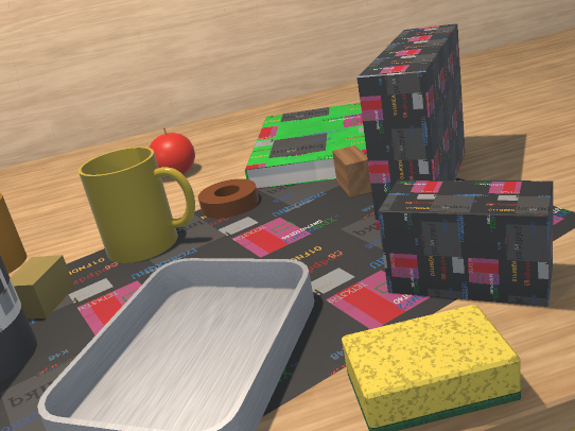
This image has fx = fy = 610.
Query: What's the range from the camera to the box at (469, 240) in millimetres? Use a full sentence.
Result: The box at (469, 240) is at a depth of 462 mm.
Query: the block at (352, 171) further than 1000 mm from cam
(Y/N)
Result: N.
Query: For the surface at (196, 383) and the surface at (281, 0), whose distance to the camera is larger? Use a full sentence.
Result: Comparing the surface at (281, 0) and the surface at (196, 383), the more distant object is the surface at (281, 0).
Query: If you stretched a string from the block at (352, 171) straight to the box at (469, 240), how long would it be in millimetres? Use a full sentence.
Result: The segment joining the block at (352, 171) and the box at (469, 240) has a length of 246 mm.
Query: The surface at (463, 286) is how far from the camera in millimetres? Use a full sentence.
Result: Relative to the camera, the surface at (463, 286) sits at a depth of 483 mm.
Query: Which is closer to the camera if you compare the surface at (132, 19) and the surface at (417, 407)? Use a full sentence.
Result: Between the surface at (132, 19) and the surface at (417, 407), the lens is nearest to the surface at (417, 407).
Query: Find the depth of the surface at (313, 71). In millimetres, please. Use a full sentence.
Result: The distance between the lens and the surface at (313, 71) is 1152 mm.
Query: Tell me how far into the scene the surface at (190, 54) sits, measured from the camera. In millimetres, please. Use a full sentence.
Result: The range from the camera to the surface at (190, 54) is 1083 mm.
